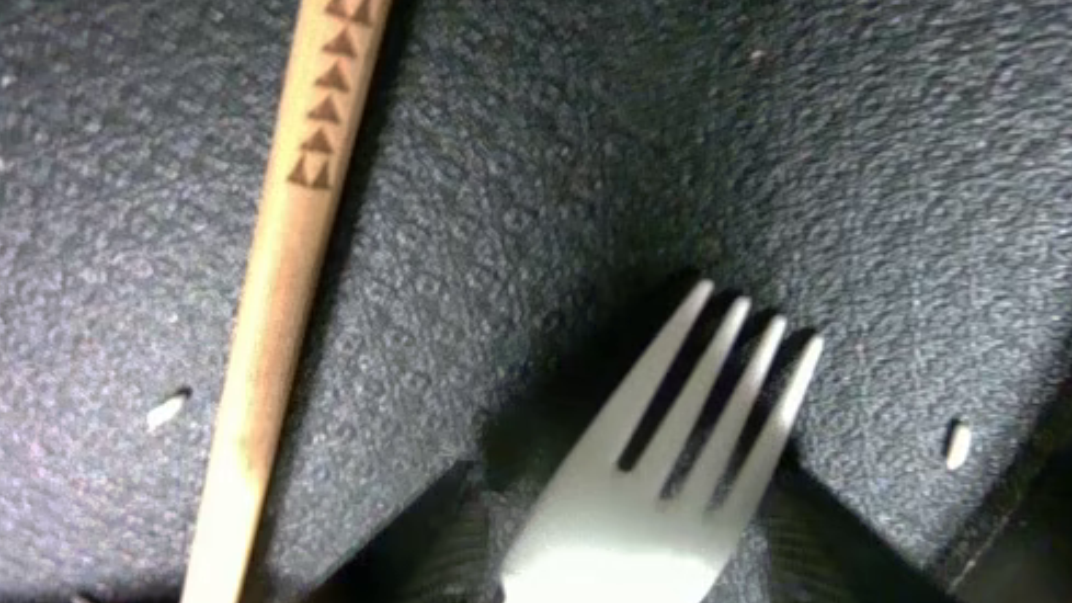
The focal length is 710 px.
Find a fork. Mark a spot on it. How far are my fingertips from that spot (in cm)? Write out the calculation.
Where the fingertips would meet: at (623, 501), depth: about 9.5 cm
Fork: at (619, 555), depth: about 8.9 cm
Forward = object depth - fingertip depth = 8.9 - 9.5 = -0.6 cm
Right of the fingertips: about -0.1 cm
Down from the fingertips: about 0.5 cm
Distance = sqrt(forward^2 + right^2 + down^2) = sqrt((-0.6)^2 + (-0.1)^2 + 0.5^2) = 0.8 cm
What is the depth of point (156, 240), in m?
0.087
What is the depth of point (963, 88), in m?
0.072
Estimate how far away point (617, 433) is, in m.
0.087
